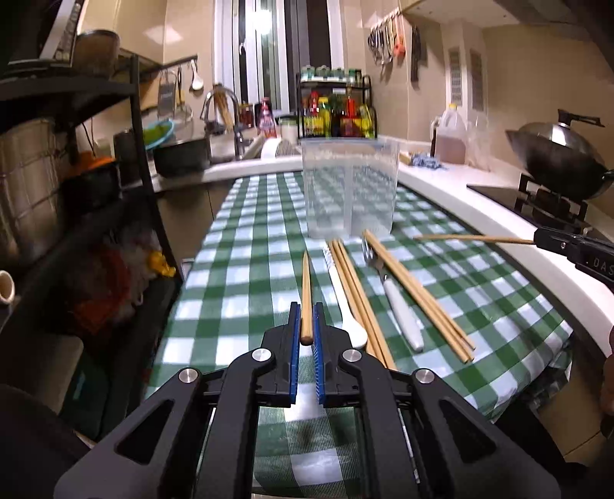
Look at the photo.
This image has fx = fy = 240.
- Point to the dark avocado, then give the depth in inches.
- no dark avocado in view
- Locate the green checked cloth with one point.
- (x=238, y=276)
